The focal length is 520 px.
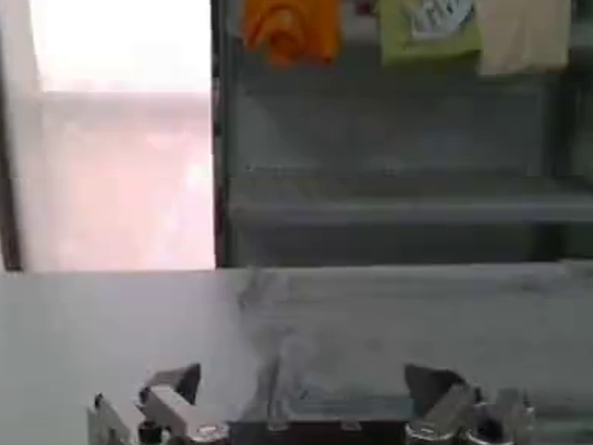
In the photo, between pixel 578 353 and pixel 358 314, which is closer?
pixel 578 353

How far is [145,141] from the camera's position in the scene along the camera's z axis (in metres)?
1.574

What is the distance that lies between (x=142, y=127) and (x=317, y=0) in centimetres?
78.3

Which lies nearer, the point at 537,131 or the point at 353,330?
the point at 353,330

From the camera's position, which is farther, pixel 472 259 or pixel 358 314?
pixel 472 259

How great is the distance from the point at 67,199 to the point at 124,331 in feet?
4.456

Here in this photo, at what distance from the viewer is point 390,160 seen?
4.765ft

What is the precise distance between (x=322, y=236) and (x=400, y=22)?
61.9 centimetres

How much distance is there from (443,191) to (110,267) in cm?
107.3

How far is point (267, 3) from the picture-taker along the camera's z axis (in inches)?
38.06

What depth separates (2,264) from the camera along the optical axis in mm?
1635

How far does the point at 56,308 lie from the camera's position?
0.427 metres

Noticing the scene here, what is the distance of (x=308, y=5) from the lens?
38.30 inches

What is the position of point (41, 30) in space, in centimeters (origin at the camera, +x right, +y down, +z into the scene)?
(-74.3, -55.8, 148.6)

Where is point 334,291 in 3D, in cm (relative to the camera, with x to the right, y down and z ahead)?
(3.5, 6.5, 48.4)

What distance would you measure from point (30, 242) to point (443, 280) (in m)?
1.500

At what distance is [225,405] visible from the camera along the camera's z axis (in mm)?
306

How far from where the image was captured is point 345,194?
117.9 cm

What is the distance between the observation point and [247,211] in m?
1.055

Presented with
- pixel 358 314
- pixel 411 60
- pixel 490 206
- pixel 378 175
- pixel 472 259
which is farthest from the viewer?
pixel 472 259

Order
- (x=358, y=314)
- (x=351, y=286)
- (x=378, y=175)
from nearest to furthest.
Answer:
(x=358, y=314), (x=351, y=286), (x=378, y=175)

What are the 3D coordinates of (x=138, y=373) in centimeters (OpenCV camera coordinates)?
(-10.7, 10.2, 33.6)

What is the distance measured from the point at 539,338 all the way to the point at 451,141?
1.131 metres
